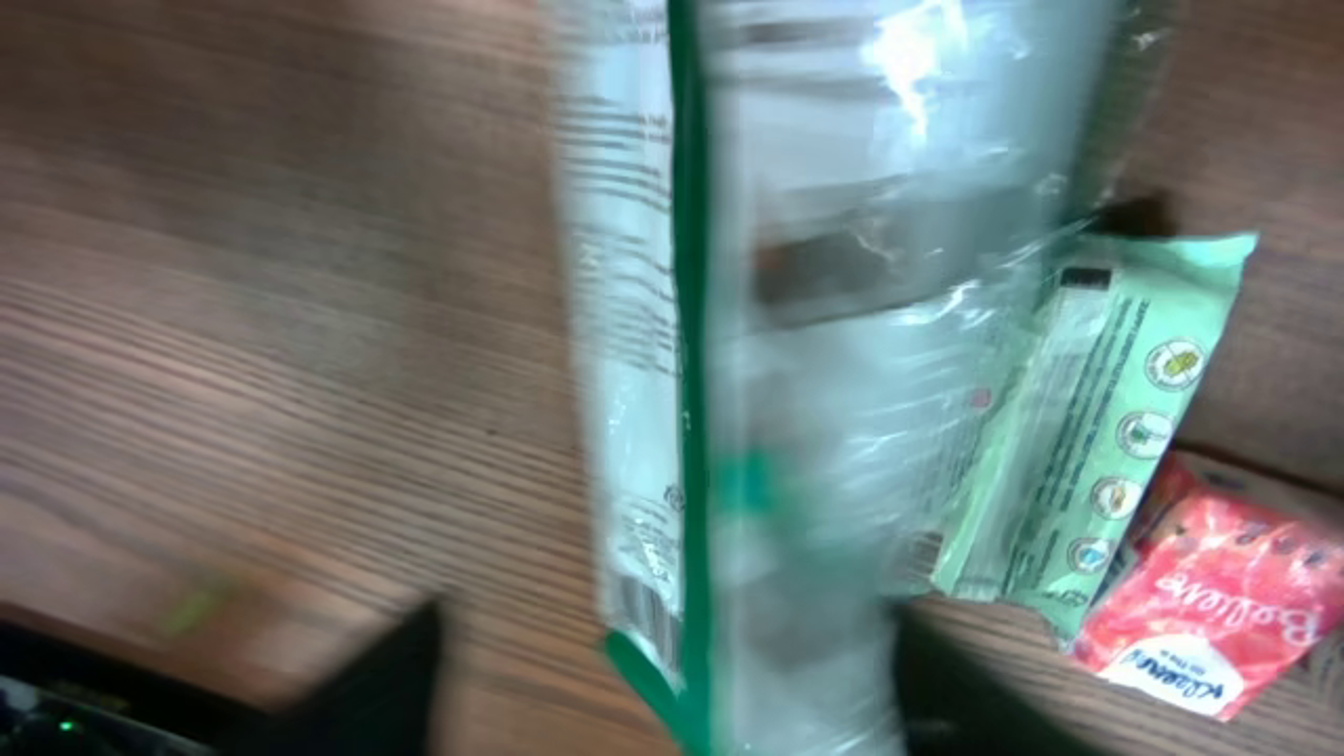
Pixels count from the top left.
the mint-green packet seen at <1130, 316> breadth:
3.8 centimeters
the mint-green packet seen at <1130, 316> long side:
10.2 centimeters
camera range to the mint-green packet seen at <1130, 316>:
15.7 centimeters
